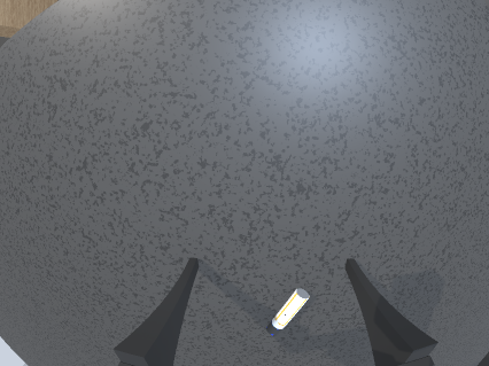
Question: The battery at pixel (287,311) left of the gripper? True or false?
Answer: False.

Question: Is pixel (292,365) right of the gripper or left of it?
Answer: Relative to my fingers, pixel (292,365) is on my right.

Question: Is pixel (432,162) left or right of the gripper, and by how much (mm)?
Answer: Taken left-right from the claw, pixel (432,162) is located 100 mm to the right.

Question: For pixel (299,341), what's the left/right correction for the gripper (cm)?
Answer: Relative to the jaws, the side-to-side position of pixel (299,341) is 2.7 cm to the right.

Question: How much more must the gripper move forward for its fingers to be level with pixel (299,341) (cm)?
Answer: Ignoring sideways offset, pixel (299,341) is ahead of the fingertips along the approach axis by 0.6 cm.

